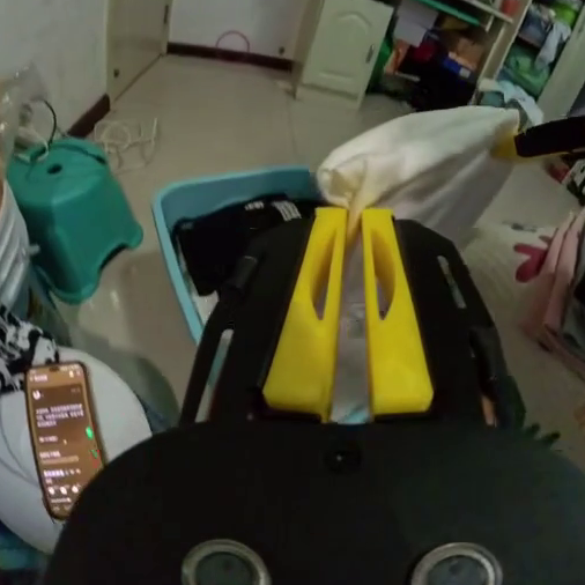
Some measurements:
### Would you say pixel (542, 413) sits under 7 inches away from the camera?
no

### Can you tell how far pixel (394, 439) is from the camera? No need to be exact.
6 centimetres

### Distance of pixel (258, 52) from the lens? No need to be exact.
222 centimetres

